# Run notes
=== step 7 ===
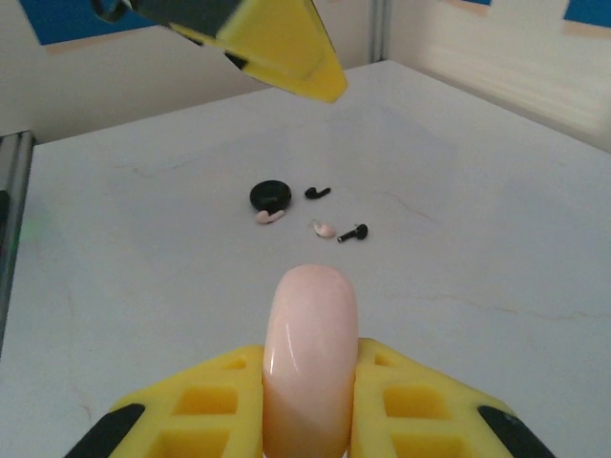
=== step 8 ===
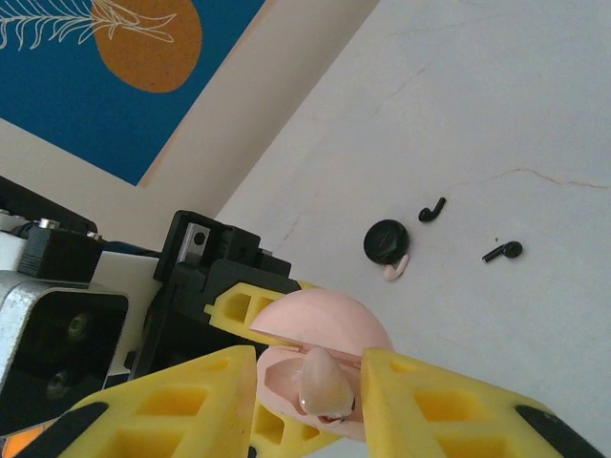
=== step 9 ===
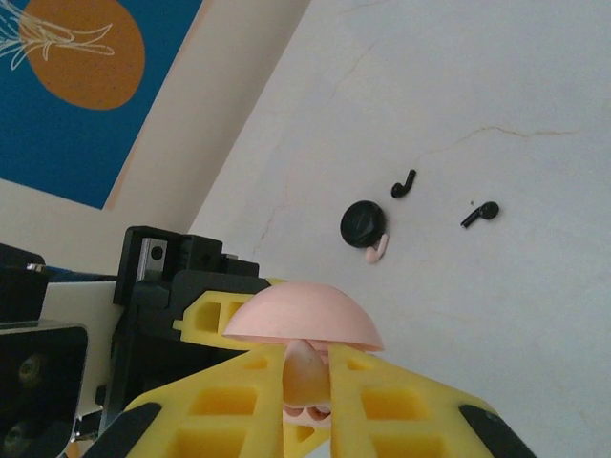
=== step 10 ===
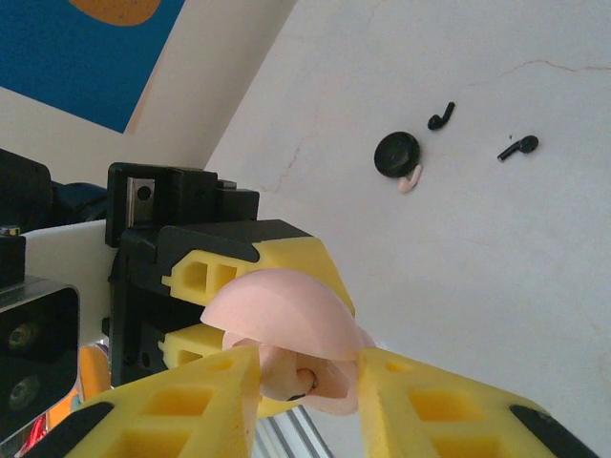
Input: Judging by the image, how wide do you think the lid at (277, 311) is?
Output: 1.9 cm
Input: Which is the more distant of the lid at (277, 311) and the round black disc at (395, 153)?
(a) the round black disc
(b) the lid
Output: a
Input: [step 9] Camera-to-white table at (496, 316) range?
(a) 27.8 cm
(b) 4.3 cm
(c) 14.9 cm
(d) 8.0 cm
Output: a
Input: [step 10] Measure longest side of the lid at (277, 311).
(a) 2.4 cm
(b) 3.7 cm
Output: b
